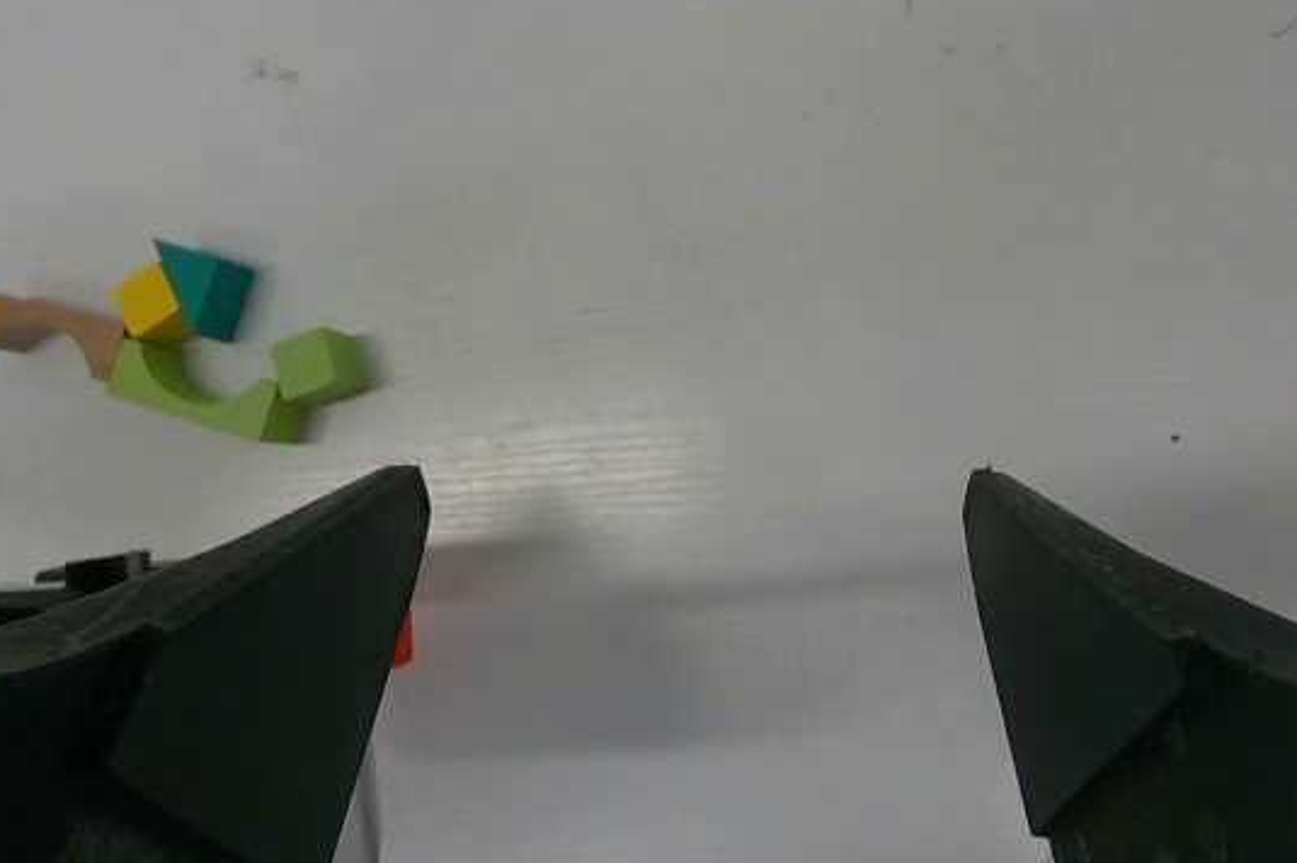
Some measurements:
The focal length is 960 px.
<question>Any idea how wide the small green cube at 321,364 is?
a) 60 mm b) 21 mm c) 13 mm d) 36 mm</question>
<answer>d</answer>
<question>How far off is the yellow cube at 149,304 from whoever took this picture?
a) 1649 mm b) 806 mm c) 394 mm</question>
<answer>c</answer>
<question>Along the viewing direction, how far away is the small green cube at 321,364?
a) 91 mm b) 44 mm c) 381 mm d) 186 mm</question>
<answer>c</answer>
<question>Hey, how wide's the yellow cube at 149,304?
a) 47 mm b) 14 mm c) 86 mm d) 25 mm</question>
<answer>d</answer>
